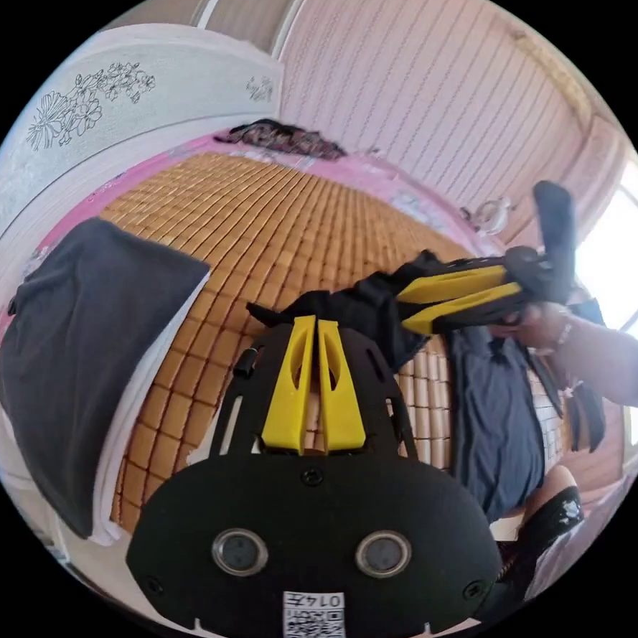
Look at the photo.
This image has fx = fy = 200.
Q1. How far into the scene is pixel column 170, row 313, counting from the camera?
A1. That's 15.4 centimetres.

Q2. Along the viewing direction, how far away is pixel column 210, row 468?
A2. Maybe 4.4 centimetres.

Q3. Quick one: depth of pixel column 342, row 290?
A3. It's roughly 26.8 centimetres from the lens.

